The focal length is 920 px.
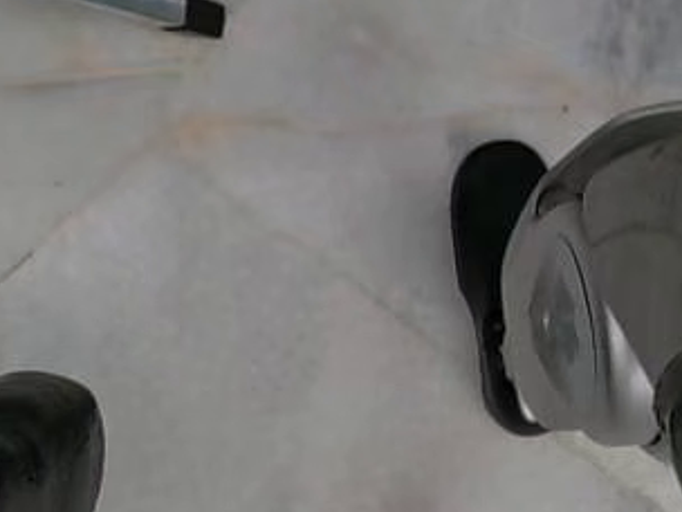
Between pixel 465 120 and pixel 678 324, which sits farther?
pixel 465 120

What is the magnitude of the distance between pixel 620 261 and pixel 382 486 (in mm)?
420

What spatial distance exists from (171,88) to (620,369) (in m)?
0.433

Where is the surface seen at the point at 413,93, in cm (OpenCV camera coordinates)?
(4.7, -10.4, 60.6)

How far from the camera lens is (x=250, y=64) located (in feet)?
1.989

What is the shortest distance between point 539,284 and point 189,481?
37.9 centimetres

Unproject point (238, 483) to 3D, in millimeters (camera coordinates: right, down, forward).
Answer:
(-69, 154, 607)

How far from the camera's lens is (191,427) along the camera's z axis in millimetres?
606

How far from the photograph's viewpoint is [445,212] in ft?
1.995

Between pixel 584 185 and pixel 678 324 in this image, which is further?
pixel 584 185

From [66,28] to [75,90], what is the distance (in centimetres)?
3.9

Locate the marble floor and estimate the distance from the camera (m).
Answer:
(281, 492), 0.607 m

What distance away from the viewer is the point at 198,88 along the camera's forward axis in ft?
1.983

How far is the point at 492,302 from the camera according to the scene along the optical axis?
1.926 feet

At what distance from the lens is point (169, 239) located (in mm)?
605

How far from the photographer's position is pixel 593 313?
242mm

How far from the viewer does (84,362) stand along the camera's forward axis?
23.76 inches

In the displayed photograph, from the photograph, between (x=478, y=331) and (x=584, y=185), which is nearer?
(x=584, y=185)
